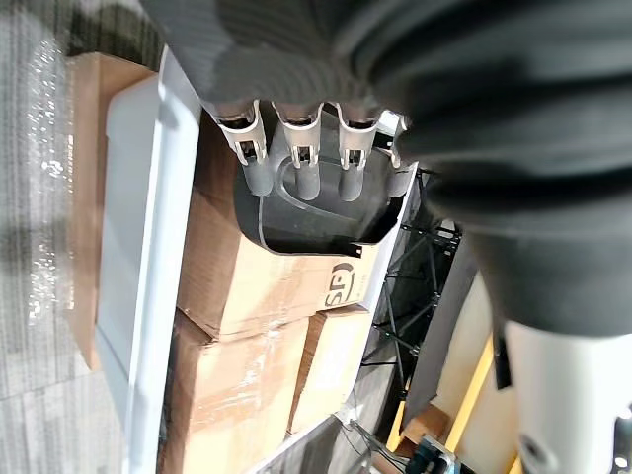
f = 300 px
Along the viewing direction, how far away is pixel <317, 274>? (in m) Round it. 0.39 meters.
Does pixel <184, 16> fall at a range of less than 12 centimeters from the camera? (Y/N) Y.
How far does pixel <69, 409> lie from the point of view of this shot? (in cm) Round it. 66 centimeters.
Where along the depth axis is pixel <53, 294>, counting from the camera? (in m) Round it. 0.57 meters.
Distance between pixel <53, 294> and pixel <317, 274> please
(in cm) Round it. 55 centimeters.
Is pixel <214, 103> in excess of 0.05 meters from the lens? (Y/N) Y.
